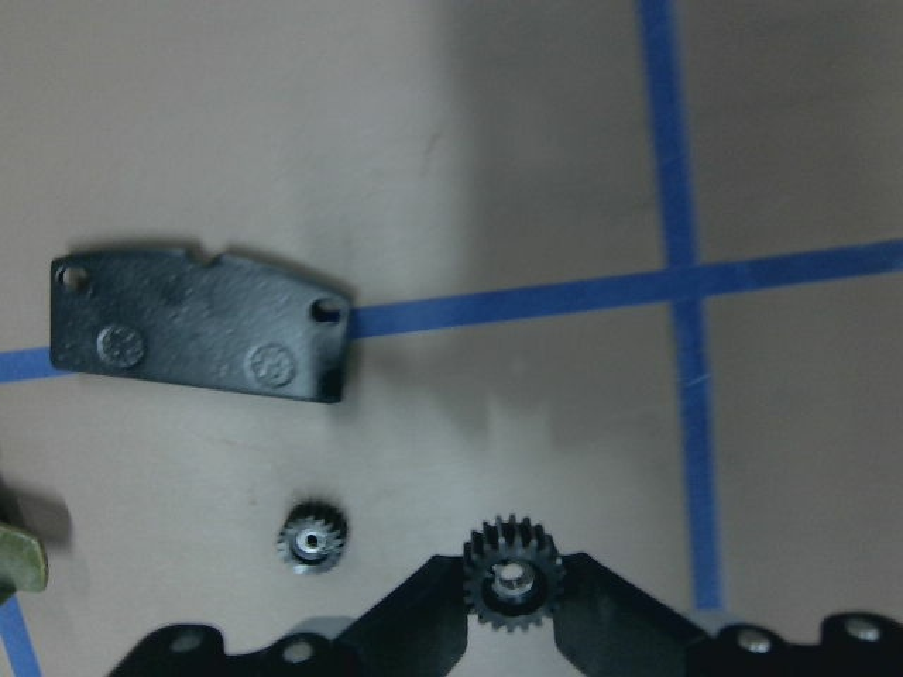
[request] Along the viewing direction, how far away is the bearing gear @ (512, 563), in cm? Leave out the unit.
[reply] 14.1
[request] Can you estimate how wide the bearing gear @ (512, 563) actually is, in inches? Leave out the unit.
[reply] 0.8
